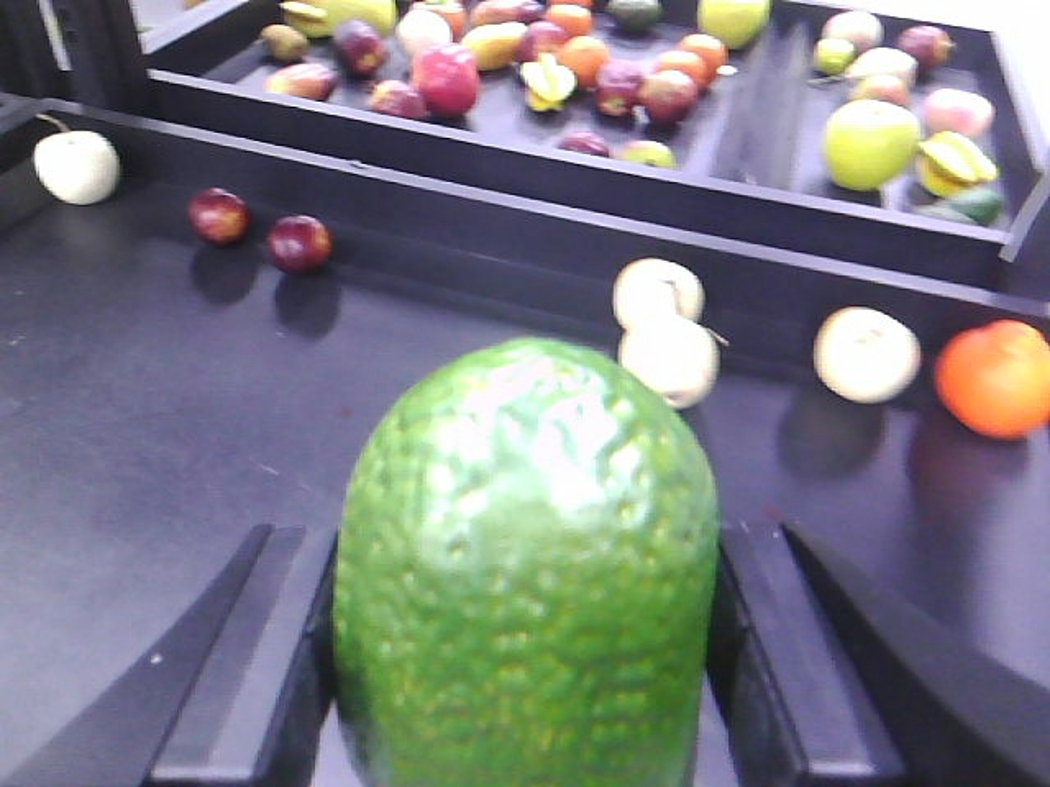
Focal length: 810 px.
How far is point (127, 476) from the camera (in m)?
0.645
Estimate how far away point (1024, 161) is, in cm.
100.6
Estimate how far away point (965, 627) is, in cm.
57.6
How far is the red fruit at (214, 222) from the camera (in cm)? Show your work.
True size ≈ 5.8 cm
Edge pixels: (206, 240), (230, 191)
Apparent size = √((230 − 206)² + (240 − 191)²) = 55 px
Depth = focal length × true size ÷ apparent size = 810 × 5.8 ÷ 55 = 85.4 cm
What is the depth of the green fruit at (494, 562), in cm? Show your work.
True size ≈ 5.1 cm
Edge pixels: (338, 562), (714, 562)
Apparent size = 714 − 338 = 376 px
Depth = focal length × true size ÷ apparent size = 810 × 5.1 ÷ 376 = 11.0 cm
